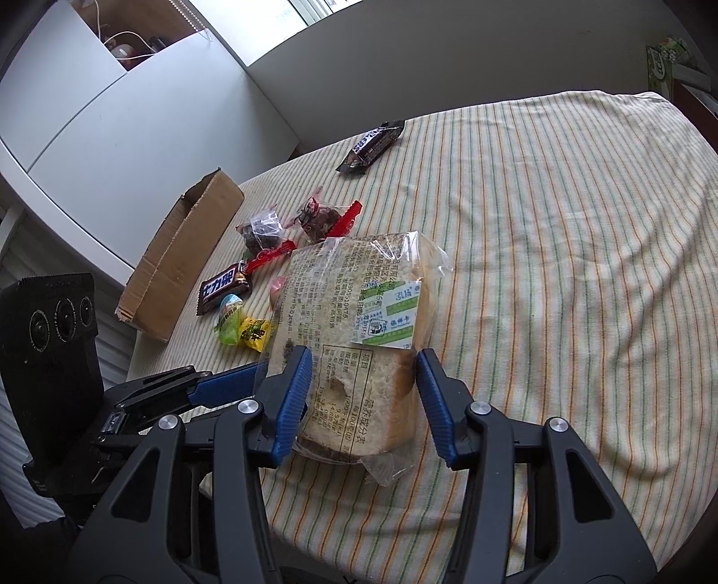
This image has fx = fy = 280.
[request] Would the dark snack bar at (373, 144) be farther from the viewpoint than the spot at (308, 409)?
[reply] Yep.
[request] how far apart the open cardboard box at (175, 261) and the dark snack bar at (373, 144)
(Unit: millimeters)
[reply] Around 277 millimeters, point to point.
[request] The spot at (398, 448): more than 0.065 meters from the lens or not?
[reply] Yep.
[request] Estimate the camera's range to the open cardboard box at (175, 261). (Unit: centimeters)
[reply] Depth: 29.6 centimeters.
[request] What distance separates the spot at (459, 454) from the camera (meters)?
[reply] Estimated at 0.061 meters.
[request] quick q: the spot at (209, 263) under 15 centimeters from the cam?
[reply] Nope.
